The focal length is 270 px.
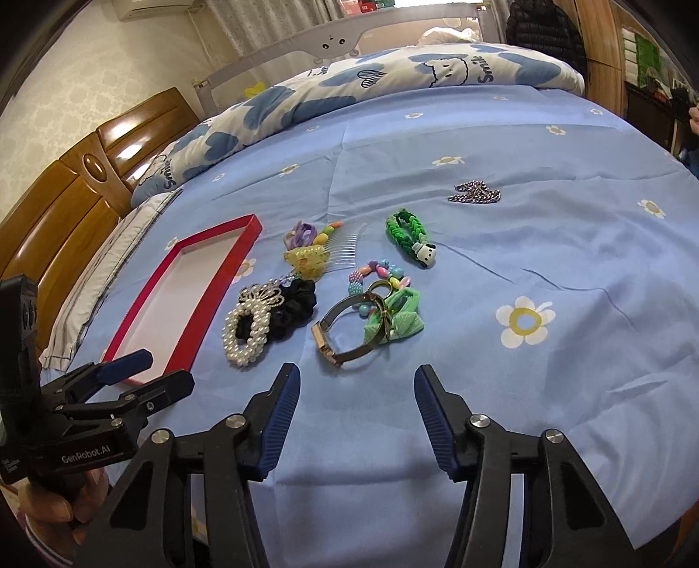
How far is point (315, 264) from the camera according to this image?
266mm

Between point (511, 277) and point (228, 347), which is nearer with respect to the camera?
point (511, 277)

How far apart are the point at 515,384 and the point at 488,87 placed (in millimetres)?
949

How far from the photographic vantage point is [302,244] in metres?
0.311

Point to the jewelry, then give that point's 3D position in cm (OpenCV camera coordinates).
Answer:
(258,323), at (-8.3, 2.1, 22.1)

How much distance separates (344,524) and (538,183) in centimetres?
41.0

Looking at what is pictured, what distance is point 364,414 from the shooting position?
167 mm

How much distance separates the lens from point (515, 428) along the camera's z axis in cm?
12.4

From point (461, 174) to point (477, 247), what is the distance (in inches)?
6.25

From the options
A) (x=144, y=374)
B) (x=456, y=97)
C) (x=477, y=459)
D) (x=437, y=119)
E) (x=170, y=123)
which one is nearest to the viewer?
(x=477, y=459)

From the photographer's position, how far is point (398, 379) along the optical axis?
177mm

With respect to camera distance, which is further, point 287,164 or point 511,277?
point 287,164

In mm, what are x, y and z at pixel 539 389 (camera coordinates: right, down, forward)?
(114, 55, 132)

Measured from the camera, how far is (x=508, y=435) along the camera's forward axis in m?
0.066

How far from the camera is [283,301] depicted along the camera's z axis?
9.68 inches

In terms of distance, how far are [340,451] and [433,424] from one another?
0.090m

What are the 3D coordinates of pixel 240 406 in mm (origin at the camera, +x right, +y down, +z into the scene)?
(-94, 88, 195)

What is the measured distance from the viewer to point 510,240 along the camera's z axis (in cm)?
22.7
